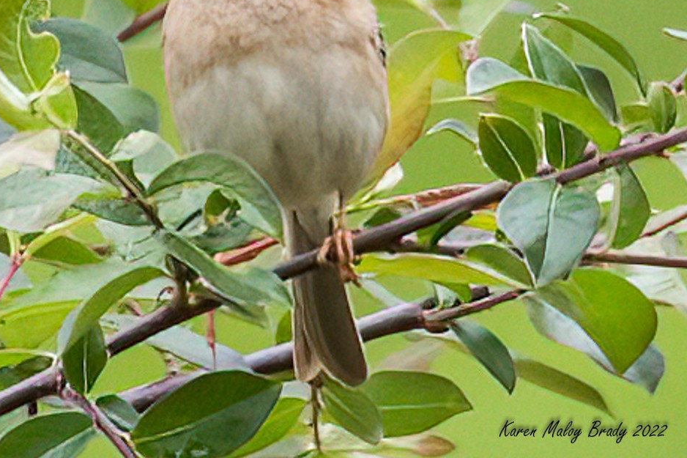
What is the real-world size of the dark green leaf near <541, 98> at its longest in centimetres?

3.0

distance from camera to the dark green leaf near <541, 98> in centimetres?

42.7

